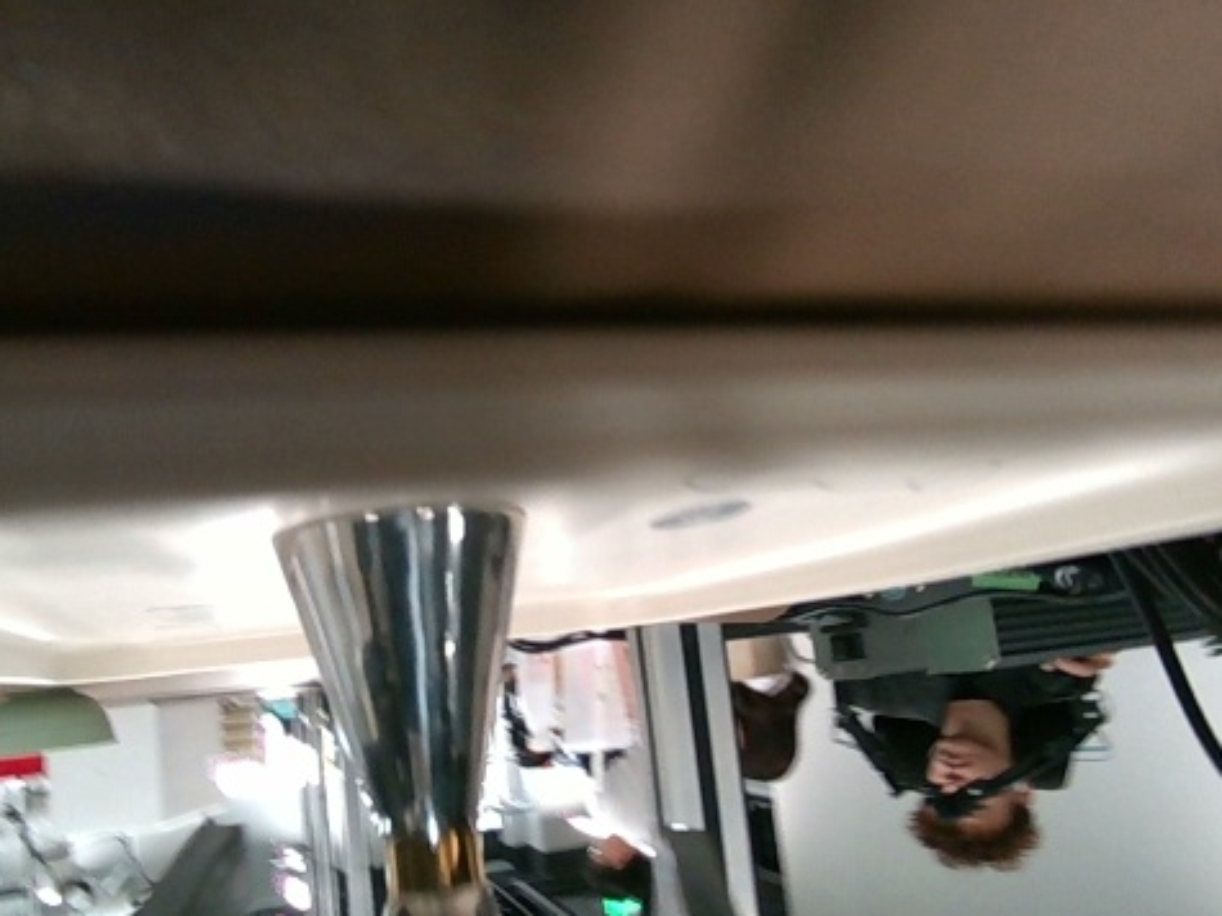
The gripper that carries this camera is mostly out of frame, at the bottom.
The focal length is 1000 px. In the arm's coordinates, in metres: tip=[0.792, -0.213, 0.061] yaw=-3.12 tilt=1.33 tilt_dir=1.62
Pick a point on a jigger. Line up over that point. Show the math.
Jigger: at (397, 587)
Going straight down, the gripper lands at: (405, 538)
Error right in the image ≈ 0.002 m
Error up in the image ≈ 0.034 m, ignoring height (the point only appears below the landing spot because of the viewpoint)
Image right, in the arm's axes = (cos(yaw), sin(yaw)) = (cos(-3.12), sin(-3.12)) = (-1.000, -0.022)
Image up, in the arm's axes = (-sin(yaw), cos(yaw)) = (0.022, -1.000)
Move = error right × image right + error up × image up = 0.002 × (-1.000, -0.022) + 0.034 × (0.022, -1.000) = (-0.001, -0.034) m
New position = tip + move = (0.792, -0.213) + (-0.001, -0.034) = (0.791, -0.247) m
Distance to move = √((-0.001)² + (-0.034)²) = 0.034 m
Lined up already (within 0.02 m)? 0.034 ≥ 0.02, so no
